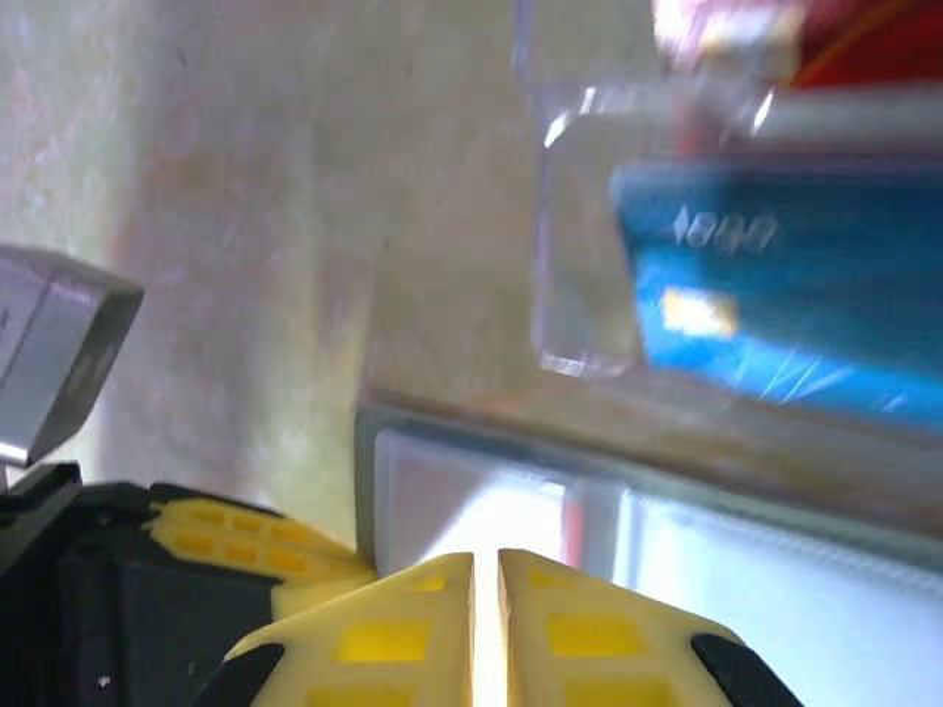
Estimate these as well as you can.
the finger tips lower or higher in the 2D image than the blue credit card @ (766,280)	lower
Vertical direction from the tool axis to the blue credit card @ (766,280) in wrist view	up
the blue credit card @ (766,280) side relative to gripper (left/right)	right
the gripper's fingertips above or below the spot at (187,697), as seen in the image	above
